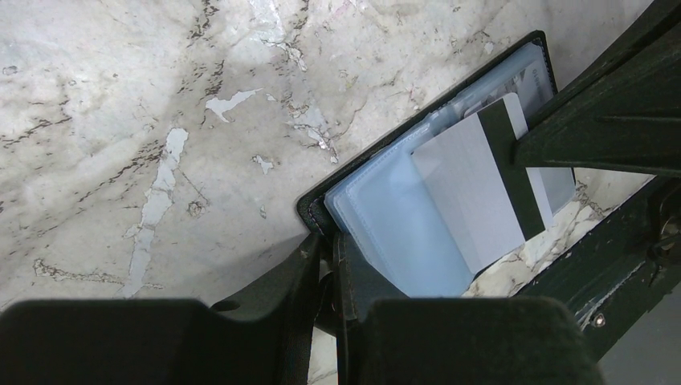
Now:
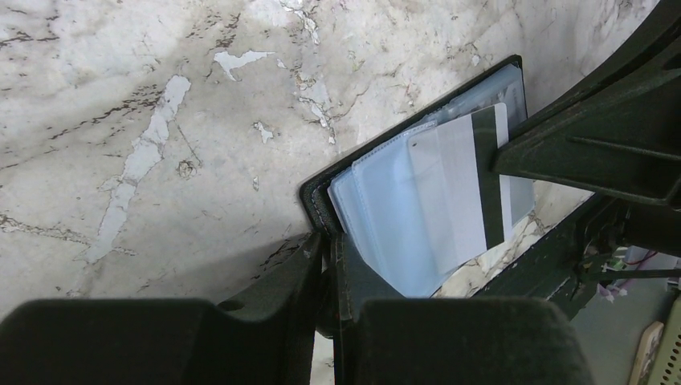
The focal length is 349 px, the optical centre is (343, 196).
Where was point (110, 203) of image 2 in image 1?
[135, 247]
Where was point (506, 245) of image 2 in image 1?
[553, 234]
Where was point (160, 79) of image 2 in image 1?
[160, 134]
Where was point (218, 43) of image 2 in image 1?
[208, 92]
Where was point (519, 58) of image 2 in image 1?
[542, 33]
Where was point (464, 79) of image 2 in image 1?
[475, 70]
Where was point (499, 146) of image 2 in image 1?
[518, 137]
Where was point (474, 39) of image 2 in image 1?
[484, 26]
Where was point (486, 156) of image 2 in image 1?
[504, 151]
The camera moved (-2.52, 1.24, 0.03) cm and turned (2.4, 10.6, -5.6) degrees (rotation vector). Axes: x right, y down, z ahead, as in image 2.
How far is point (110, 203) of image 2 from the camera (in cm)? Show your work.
In image 1: (135, 247)
Lens distortion: small
Corrected for the turn = (135, 247) rotated by (-2.4, -10.6, 5.6) degrees = (28, 243)
Disparity in x = 28 - 110 = -82 px
Pixels from centre = 28 - 343 = -315 px
Depth = (focal length * move right - pixels from centre * move ahead) / disparity = (349 * (-2.52) - (-315) * 0.03) / (-82) = (-879.48 - (-9.45)) / (-82) = -870.03 / (-82) = 10.6 cm
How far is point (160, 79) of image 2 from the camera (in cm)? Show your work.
In image 1: (160, 134)
Lens distortion: small
Corrected for the turn = (160, 134) rotated by (-2.4, -10.6, 5.6) degrees = (77, 119)
Disparity in x = 77 - 160 = -83 px
Pixels from centre = 77 - 343 = -266 px
Depth = (focal length * move right - pixels from centre * move ahead) / disparity = (349 * (-2.52) - (-266) * 0.03) / (-83) = (-879.48 - (-7.98)) / (-83) = -871.5 / (-83) = 10.5 cm
